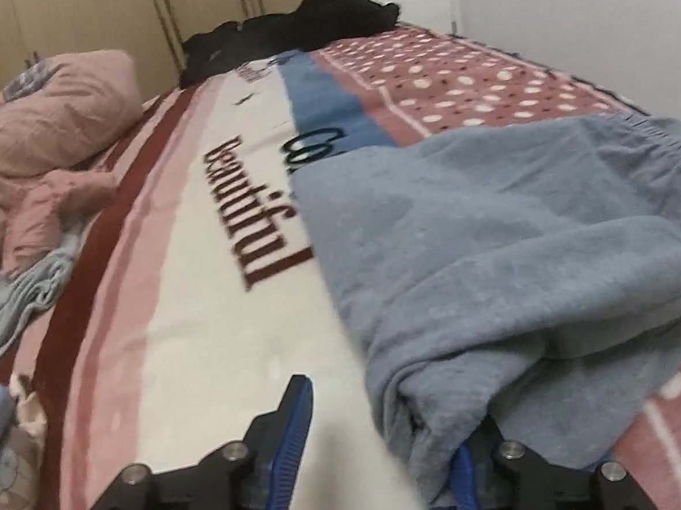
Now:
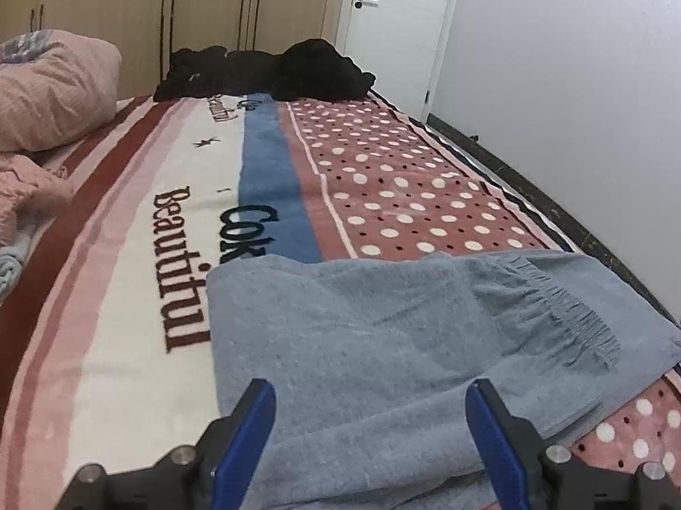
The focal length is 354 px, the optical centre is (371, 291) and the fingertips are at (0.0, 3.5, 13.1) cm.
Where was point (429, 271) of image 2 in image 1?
[546, 129]
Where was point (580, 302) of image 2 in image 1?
out of view
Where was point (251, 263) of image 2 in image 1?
[338, 157]
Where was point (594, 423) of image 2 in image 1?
out of view
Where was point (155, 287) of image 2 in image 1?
[221, 231]
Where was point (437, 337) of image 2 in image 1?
[574, 197]
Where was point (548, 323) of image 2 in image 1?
[680, 178]
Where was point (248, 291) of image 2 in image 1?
[344, 173]
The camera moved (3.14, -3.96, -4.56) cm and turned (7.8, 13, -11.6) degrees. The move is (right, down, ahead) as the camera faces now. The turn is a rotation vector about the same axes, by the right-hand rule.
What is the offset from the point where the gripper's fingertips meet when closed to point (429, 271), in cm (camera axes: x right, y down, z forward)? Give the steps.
Same point in image 1: (546, 129)
Lens distortion: too large to triangulate
Depth by eye ≈ 28.1 cm
Right of the camera = (x − centre x) × depth ÷ focal length = (429 − 371) × 28.1 ÷ 354 = 4.6 cm
Down from the camera = (y − centre y) × depth ÷ focal length = (271 − 291) × 28.1 ÷ 354 = -1.6 cm
From the fingertips = (right, down, depth) − fingertips = (4.6, -1.6, 28.1) − (0.0, 3.5, 13.1) = (4.6, -5.1, 15.0) cm
Between the fingers? no
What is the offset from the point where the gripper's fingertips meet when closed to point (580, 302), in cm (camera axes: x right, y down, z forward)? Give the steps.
Same point in image 1: out of view, so can't triangulate
Depth by eye ≈ 25.1 cm
Right of the camera ≈ 17.0 cm
Down from the camera ≈ 0.9 cm
From the fingertips = (right, down, depth) − fingertips = (17.0, 0.9, 25.1) − (0.0, 3.5, 13.1) = (17.0, -2.6, 12.0) cm
Between the fingers? no
